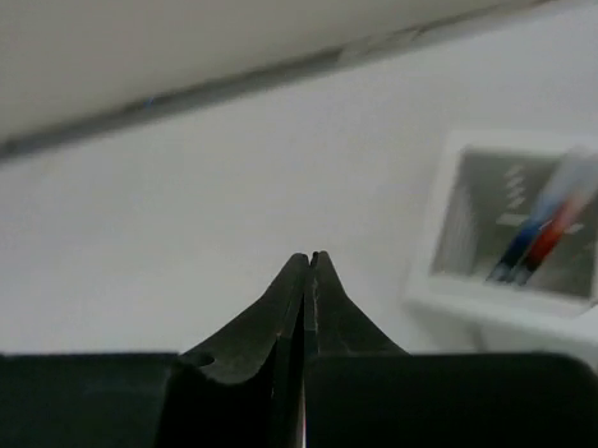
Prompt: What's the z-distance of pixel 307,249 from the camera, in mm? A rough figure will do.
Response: 441 mm

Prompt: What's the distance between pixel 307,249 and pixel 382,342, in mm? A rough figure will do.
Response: 357 mm

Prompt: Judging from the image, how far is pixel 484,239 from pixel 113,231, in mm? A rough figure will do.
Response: 389 mm

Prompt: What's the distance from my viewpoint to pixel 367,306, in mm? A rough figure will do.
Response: 393 mm

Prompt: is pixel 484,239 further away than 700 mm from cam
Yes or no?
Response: no

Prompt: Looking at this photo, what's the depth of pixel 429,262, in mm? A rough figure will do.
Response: 248 mm

